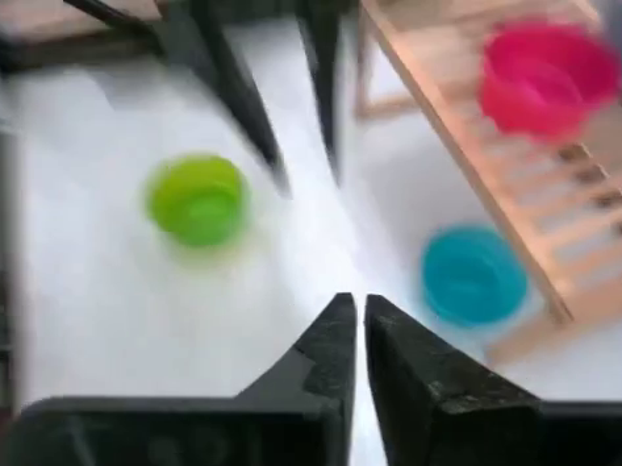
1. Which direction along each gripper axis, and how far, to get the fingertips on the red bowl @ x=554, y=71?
8.2 inches right, 2.5 inches up, 13.3 inches forward.
